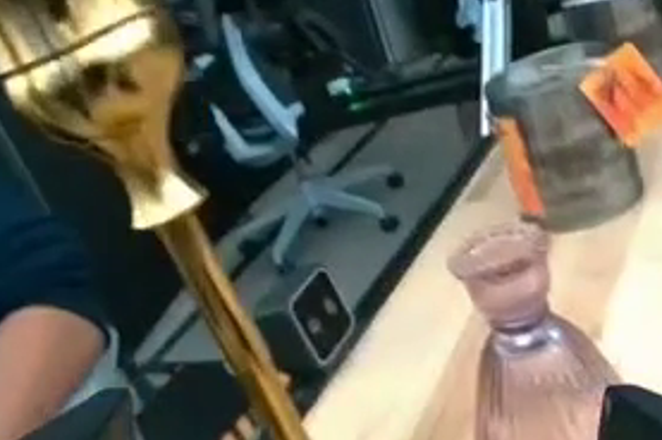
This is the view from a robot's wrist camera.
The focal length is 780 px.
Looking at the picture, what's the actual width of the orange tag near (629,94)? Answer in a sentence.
The breadth of the orange tag near (629,94) is about 3.7 cm.
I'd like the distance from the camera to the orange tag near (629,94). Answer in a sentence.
The distance from the camera to the orange tag near (629,94) is 43.1 cm.
